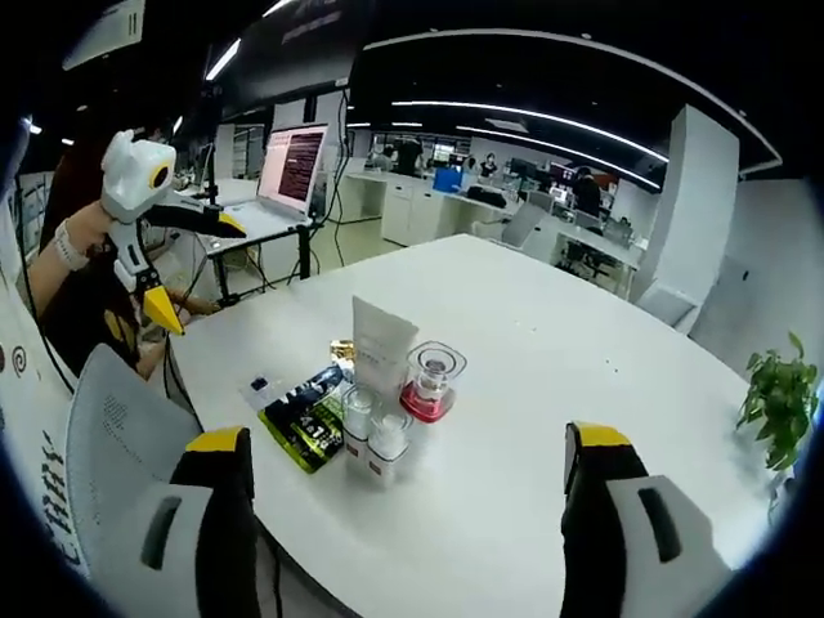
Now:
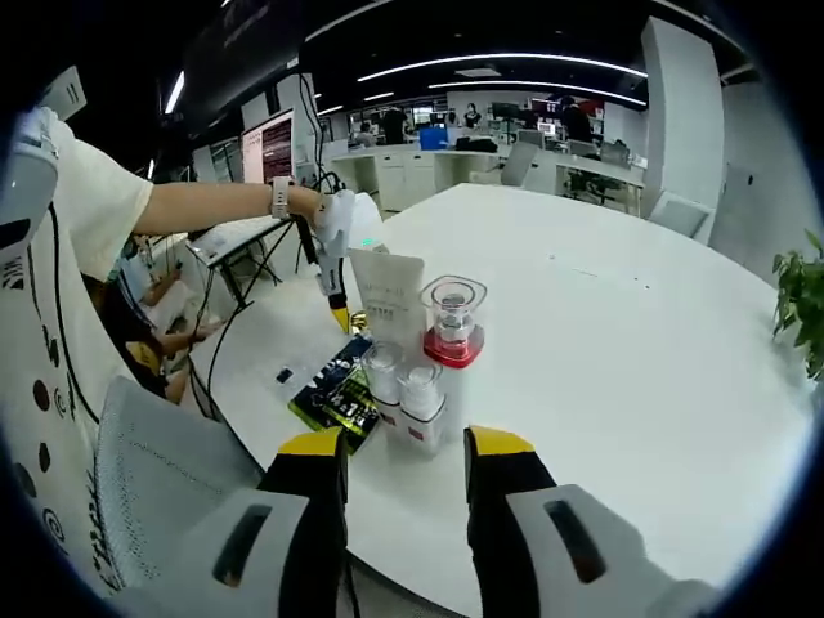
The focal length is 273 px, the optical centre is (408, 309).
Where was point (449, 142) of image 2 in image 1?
[462, 187]
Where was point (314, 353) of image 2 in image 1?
[291, 370]
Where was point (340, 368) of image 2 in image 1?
[313, 391]
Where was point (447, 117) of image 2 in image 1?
[466, 162]
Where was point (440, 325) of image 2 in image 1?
[419, 383]
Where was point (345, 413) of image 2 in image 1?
[311, 434]
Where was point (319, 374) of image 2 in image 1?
[293, 391]
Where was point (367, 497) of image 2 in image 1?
[319, 514]
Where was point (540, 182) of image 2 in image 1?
[538, 245]
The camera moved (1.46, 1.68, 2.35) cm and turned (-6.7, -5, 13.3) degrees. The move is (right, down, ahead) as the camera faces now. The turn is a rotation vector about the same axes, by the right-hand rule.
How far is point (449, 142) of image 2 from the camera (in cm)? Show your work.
Match in image 1: (462, 187)
Lens distortion: too large to triangulate
Depth: about 242.3 cm
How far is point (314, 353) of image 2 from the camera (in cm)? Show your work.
Match in image 1: (291, 370)
Lens distortion: too large to triangulate
Depth: about 37.2 cm
